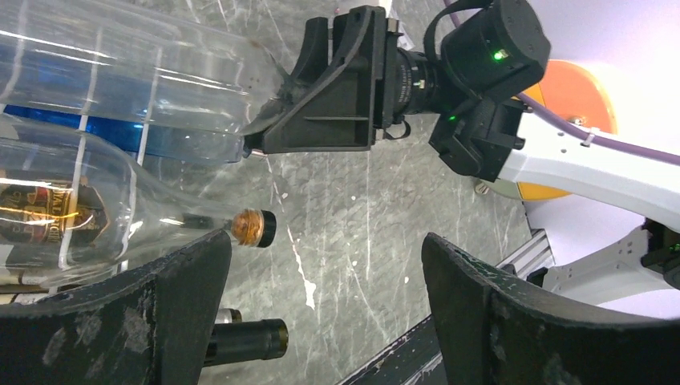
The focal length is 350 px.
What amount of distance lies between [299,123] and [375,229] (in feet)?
1.038

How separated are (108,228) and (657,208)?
0.431 m

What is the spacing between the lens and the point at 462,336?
0.101 m

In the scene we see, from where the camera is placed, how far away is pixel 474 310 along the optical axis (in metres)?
0.092

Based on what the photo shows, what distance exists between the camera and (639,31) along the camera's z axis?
62.4cm

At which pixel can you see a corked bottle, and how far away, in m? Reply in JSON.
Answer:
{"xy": [248, 227], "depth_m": 0.249}

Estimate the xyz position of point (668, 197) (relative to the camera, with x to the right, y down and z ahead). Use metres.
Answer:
(0.284, 0.003, 0.296)

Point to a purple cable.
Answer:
[609, 144]

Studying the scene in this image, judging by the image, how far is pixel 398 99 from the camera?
0.938ft

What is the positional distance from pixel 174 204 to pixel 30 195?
2.99 inches

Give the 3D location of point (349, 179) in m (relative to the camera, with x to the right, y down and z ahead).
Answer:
(0.015, -0.023, 0.517)

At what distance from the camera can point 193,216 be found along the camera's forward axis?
239mm

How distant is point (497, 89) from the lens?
29.1 centimetres

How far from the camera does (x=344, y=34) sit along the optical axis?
0.252 meters

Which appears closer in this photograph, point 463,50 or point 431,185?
point 463,50

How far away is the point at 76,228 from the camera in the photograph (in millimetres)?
181

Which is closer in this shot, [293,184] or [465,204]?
[293,184]

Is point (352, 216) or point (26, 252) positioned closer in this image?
point (26, 252)

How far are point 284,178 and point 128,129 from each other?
0.681ft
